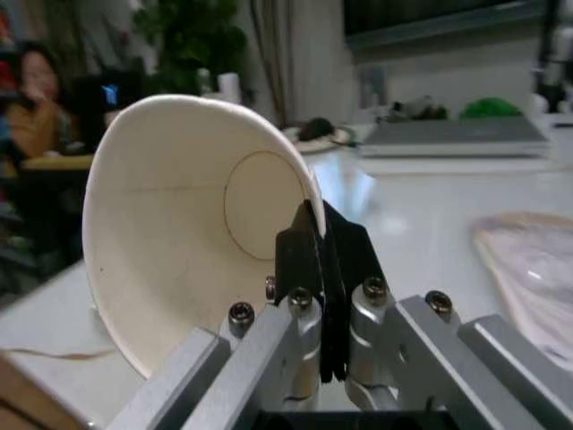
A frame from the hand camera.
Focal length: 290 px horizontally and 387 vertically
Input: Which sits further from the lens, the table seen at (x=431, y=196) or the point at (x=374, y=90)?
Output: point at (x=374, y=90)
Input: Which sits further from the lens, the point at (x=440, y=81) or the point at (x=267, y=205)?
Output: point at (x=440, y=81)
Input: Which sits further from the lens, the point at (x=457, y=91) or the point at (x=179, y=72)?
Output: point at (x=179, y=72)
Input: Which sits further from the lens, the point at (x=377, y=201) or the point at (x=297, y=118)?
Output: point at (x=297, y=118)
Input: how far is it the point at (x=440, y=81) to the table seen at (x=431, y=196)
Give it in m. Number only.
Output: 2.01
